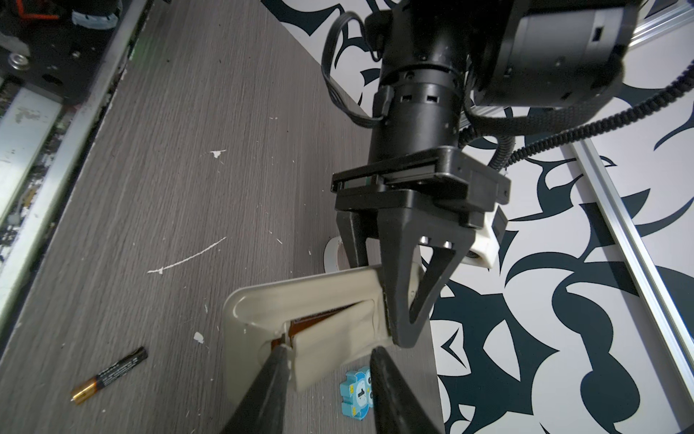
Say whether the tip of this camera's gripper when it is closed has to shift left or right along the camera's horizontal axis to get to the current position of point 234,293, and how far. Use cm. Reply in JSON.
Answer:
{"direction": "left", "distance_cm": 4.2}

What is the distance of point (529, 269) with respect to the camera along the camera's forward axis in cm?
57.6

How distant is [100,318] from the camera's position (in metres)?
0.186

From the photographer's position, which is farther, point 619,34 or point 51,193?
point 51,193

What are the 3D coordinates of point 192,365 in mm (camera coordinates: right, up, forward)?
(-127, -125, 223)

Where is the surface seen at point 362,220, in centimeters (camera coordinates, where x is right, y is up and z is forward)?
(2.1, 0.0, 16.6)

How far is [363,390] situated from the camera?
36.0 cm

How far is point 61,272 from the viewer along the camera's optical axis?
17.7 centimetres

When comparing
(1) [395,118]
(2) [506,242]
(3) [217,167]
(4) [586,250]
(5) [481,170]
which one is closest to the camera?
(5) [481,170]

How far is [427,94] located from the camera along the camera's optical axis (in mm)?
141

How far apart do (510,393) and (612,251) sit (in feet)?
1.149

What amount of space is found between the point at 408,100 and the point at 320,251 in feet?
0.912

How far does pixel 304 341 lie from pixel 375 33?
196mm

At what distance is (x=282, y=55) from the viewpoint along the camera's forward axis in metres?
0.445

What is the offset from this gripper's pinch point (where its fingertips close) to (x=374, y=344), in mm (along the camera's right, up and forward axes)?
(26, -17, 47)

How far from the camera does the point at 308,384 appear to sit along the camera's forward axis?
117 mm

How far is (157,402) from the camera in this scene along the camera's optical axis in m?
0.199

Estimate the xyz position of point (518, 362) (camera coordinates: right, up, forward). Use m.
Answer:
(0.422, -0.300, 0.544)

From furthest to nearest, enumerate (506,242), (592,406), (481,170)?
(506,242) > (592,406) > (481,170)

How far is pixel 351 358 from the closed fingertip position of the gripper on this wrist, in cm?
4.6

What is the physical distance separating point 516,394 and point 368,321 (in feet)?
2.072

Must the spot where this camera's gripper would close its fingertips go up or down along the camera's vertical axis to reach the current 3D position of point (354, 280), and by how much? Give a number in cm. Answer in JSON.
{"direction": "up", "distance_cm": 1.8}

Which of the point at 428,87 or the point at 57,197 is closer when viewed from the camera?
the point at 428,87

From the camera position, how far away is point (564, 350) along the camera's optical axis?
505mm

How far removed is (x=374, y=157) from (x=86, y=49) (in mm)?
270

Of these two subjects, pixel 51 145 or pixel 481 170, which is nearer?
pixel 481 170

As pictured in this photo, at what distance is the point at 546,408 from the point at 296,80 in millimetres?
795
